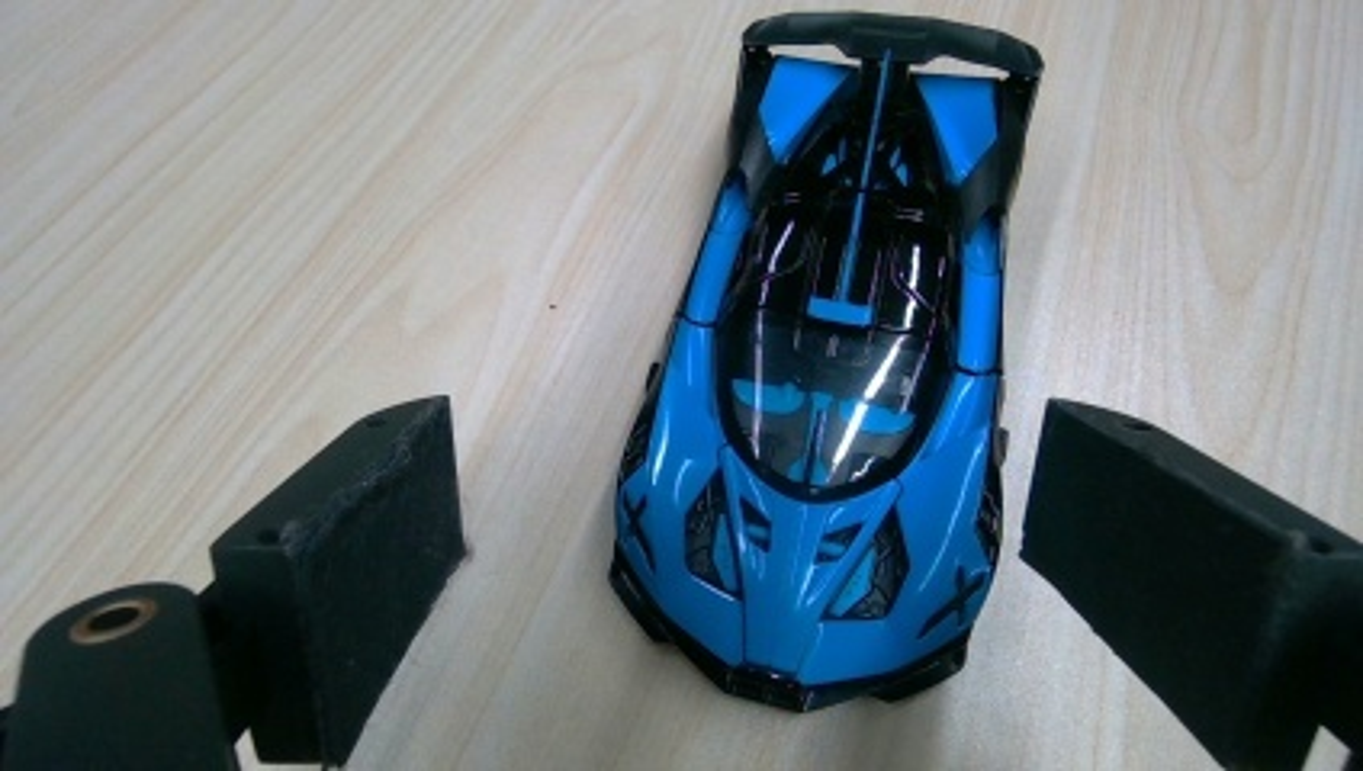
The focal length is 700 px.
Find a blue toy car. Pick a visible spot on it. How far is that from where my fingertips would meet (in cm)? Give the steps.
Where the fingertips would meet: pixel (740, 432), depth ≈ 11.4 cm
Blue toy car: pixel (811, 525), depth ≈ 12.0 cm
Forward = object depth - fingertip depth = 12.0 - 11.4 = 0.6 cm
Right of the fingertips ≈ 1.3 cm
Down from the fingertips ≈ 1.7 cm
Total distance = √(forward² + right² + down²) = √(0.6² + 1.3² + 1.7²) = 2.2 cm
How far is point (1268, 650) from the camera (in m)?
0.064
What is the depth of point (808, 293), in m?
0.134
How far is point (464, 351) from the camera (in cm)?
16.8
